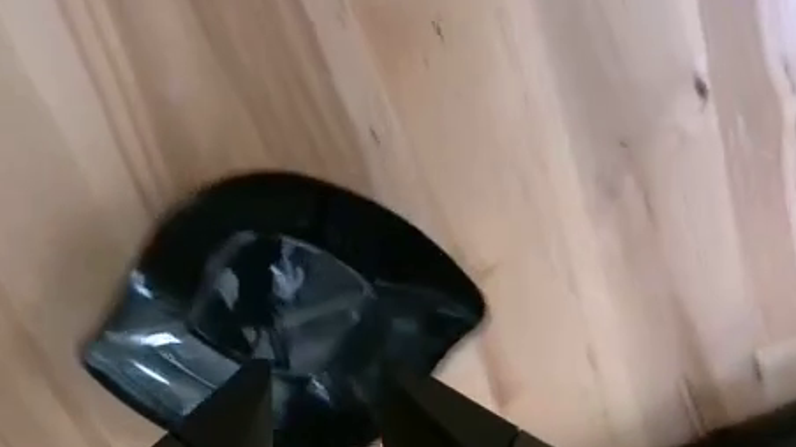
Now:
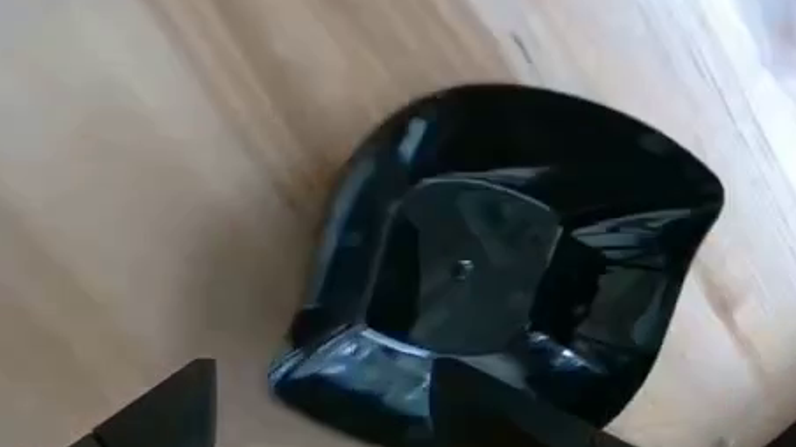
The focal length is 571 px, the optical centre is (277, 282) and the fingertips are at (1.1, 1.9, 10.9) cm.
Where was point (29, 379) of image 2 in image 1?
out of view
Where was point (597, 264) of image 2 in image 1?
[384, 336]
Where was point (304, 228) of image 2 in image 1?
[152, 233]
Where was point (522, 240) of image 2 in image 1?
[334, 299]
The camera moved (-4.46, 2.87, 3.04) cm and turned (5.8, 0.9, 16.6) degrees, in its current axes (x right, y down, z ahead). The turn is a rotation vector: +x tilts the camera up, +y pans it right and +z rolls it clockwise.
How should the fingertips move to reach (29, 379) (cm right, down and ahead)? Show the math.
In image 1: out of view, so can't triangulate
Depth ≈ 13.9 cm
Right of the camera = (x - centre x) · depth / focal length = (29 - 277) · 13.9 / 571 = -6.0 cm
Down from the camera = (y - centre y) · depth / focal length = (379 - 282) · 13.9 / 571 = 2.4 cm
Offset = (right, down, depth) - fingertips = (-6.0, 2.4, 13.9) - (1.1, 1.9, 10.9) = (-7.1, 0.5, 3.0) cm
Is that point where the fingertips would close? no
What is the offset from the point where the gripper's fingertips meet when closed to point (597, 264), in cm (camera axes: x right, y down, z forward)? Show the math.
In image 1: (384, 336)
Lens distortion: small
With the camera's turn undone = (384, 336) rotated by (-5.8, -0.9, -16.6) degrees = (395, 362)
Disparity in x = 395 - 597 = -202 px
Pixels from centre = 395 - 277 = 118 px
Depth = (focal length · move right - pixels from centre · move ahead) / disparity = (571 · (-4.46) - 118 · 3.04) / (-202) = (-2546.66 - 358.72) / (-202) = -2905.38 / (-202) = 14.4 cm
Right of the camera = (x - centre x) · depth / focal length = (597 - 277) · 14.4 / 571 = 8.1 cm
Down from the camera = (y - centre y) · depth / focal length = (264 - 282) · 14.4 / 571 = -0.5 cm
Offset = (right, down, depth) - fingertips = (8.1, -0.5, 14.4) - (1.1, 1.9, 10.9) = (7.0, -2.4, 3.5) cm
Is that point where the fingertips would close? no
